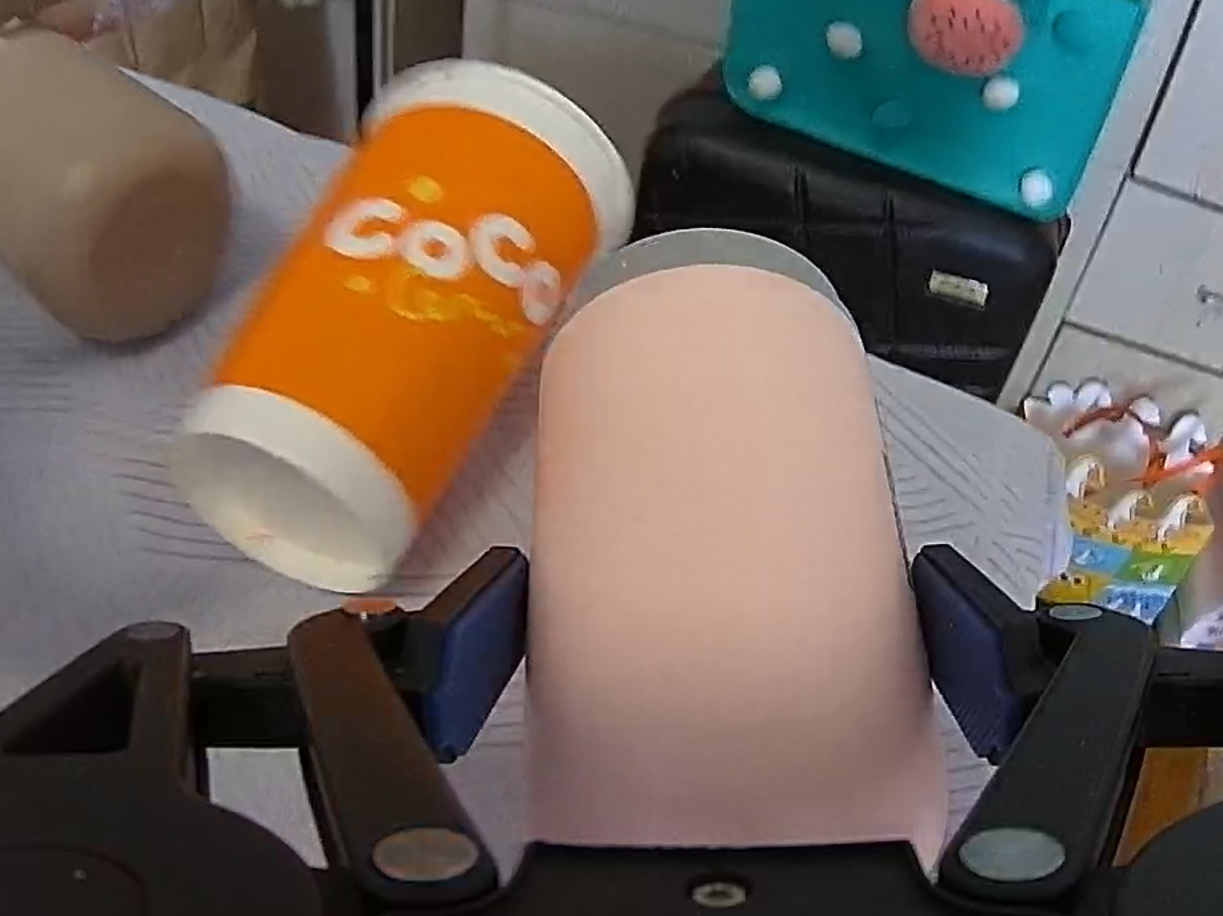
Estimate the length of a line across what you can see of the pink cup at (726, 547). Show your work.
True span ≈ 4.9 cm
Edges: (532, 547), (900, 547)
Span in pixels = 900 − 532 = 368 px
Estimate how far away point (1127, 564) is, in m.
0.988
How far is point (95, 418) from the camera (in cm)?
25.0
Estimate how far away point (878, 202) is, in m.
0.747
